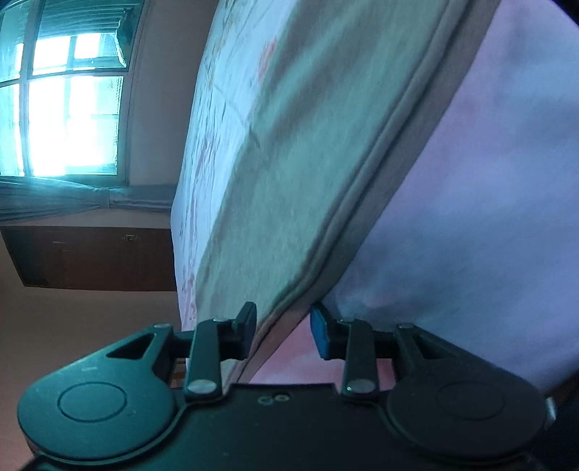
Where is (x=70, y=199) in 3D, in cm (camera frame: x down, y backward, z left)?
(-36.1, -147.8, 158.6)

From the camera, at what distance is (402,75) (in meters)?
0.095

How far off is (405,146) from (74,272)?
2879mm

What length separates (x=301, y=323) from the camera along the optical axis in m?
0.186

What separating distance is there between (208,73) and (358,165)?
2.639 ft

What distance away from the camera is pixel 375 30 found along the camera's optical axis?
105 mm

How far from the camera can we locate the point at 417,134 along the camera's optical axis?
0.098 meters

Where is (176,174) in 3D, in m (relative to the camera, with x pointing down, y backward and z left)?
(-0.550, -1.824, 0.824)

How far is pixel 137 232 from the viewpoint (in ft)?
6.659

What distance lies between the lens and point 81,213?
1697 millimetres

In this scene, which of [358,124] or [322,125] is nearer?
[358,124]

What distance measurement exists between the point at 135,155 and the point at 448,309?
2019 mm

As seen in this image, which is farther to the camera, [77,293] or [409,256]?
[77,293]

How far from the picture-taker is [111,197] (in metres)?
1.632

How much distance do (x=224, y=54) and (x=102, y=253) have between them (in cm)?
222.7

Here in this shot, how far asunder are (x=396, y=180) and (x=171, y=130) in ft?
6.106

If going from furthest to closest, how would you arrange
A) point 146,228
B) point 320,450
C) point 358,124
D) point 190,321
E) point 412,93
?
1. point 146,228
2. point 190,321
3. point 358,124
4. point 412,93
5. point 320,450

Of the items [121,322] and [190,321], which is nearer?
[190,321]

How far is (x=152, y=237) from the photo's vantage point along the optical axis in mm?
2125

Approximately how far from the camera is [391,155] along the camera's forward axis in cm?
11.0

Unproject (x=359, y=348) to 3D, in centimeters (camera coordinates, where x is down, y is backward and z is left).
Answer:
(3.1, -7.8, -2.2)

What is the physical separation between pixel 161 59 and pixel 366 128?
1.776m

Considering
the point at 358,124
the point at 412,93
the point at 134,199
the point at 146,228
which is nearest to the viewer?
the point at 412,93
